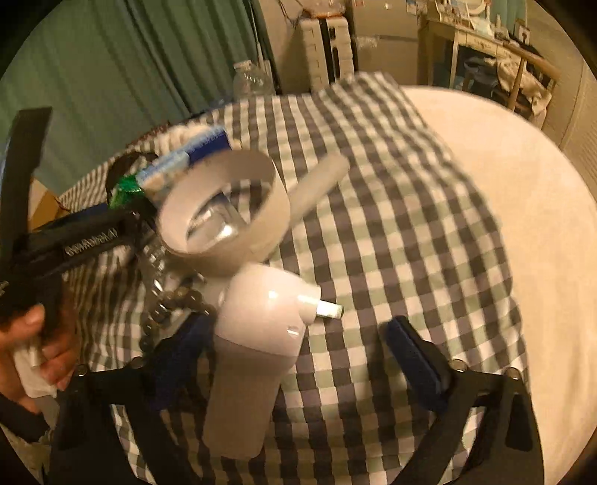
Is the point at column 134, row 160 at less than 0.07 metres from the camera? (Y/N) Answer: N.
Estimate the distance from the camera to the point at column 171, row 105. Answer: Roughly 1.413 metres.
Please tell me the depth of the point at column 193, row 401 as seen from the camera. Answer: Roughly 0.105 metres.
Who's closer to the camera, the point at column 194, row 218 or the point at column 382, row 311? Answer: The point at column 382, row 311.
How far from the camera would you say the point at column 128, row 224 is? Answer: Roughly 0.108 metres.
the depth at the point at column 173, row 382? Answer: Roughly 0.066 metres.
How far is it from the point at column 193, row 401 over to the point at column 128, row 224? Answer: Roughly 0.112 metres.
